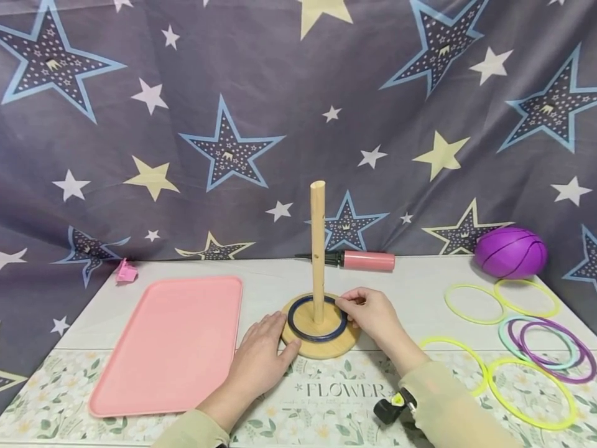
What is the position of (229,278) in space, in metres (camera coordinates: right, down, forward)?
(-0.165, 0.143, 0.709)

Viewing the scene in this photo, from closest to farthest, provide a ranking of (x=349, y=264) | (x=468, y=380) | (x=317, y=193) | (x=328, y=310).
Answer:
(x=317, y=193)
(x=468, y=380)
(x=328, y=310)
(x=349, y=264)

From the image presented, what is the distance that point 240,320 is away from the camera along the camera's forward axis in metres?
0.601

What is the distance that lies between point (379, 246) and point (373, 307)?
26.6cm

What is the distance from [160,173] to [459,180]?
63.0 cm

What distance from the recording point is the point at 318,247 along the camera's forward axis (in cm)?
45.7

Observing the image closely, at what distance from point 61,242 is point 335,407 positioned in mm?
591

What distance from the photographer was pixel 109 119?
0.548 meters

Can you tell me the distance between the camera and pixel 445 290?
2.122 feet

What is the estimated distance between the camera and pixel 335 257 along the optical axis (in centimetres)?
73.3

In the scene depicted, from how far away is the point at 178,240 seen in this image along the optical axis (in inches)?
28.03

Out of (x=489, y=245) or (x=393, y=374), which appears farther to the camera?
(x=489, y=245)

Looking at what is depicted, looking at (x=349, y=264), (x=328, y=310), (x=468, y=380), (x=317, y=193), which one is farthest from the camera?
(x=349, y=264)

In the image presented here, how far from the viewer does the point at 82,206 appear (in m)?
0.585

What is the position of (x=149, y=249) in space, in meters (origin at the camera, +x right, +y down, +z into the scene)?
(-0.372, 0.070, 0.744)

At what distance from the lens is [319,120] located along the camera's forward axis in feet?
1.710

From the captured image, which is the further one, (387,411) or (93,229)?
(93,229)

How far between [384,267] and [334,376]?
0.298 m

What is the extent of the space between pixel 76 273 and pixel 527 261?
0.924m

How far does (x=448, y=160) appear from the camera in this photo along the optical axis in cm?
61.7

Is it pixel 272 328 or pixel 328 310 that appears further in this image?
pixel 328 310

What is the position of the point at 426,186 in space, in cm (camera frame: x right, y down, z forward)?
(28.2, -9.2, 66.7)

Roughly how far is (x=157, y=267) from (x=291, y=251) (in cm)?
34.4
